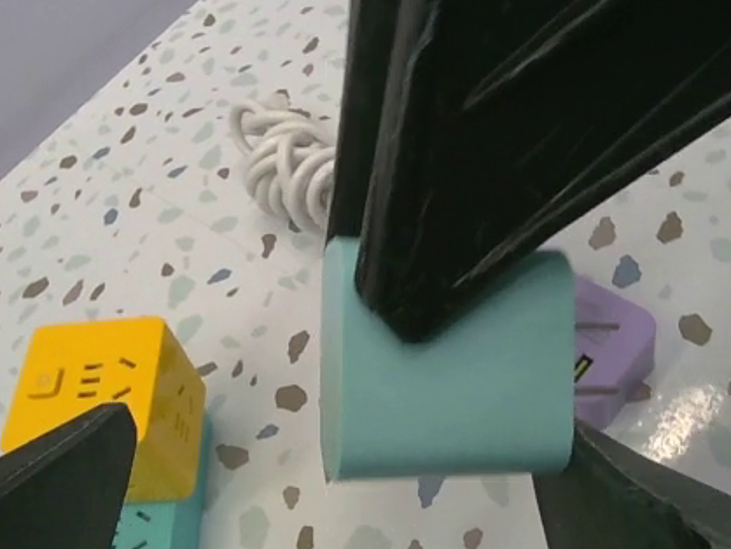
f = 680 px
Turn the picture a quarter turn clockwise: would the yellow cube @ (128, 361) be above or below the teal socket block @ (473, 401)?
above
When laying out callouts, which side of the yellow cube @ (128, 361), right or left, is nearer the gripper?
right
